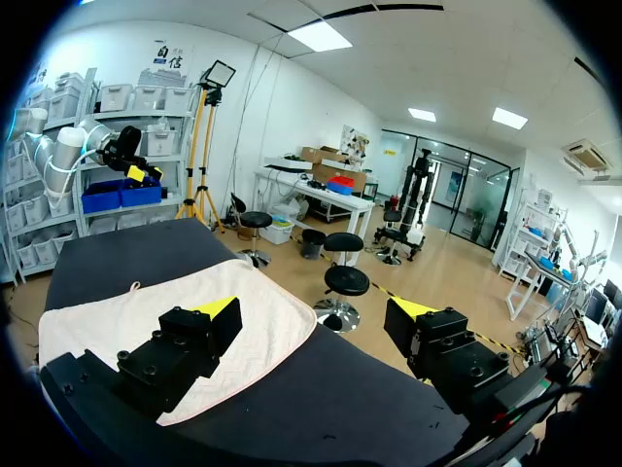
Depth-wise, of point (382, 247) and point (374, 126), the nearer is point (382, 247).
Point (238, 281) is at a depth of 0.49 m.
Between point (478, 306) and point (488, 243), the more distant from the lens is point (488, 243).
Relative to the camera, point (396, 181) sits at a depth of 4.23 m.
